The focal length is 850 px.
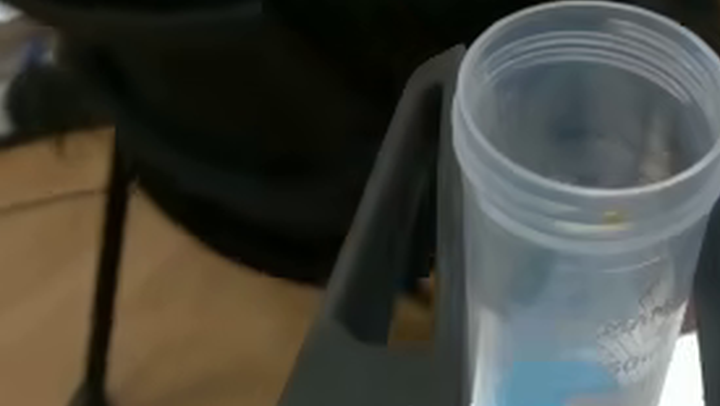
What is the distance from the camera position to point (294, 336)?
1398 mm

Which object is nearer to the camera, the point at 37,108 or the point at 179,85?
the point at 179,85

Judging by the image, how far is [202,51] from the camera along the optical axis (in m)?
0.666

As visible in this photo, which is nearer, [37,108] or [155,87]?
[155,87]

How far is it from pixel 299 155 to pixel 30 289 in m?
0.941

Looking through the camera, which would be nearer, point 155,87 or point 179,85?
point 179,85

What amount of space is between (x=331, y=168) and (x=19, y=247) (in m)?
1.053

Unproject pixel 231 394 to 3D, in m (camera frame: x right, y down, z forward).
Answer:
(-0.180, 0.277, 1.321)

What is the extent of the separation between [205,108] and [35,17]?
0.559 ft

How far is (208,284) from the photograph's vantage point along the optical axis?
151.3 centimetres

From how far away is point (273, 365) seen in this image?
1.355 m

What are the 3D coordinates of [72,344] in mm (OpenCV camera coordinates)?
(-442, 217, 1444)

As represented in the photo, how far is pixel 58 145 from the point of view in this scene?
6.189ft

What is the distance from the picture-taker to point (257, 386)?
4.355 ft

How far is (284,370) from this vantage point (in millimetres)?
1342

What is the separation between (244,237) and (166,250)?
708 millimetres

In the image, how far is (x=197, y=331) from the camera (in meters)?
1.431

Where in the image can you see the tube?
(579, 239)
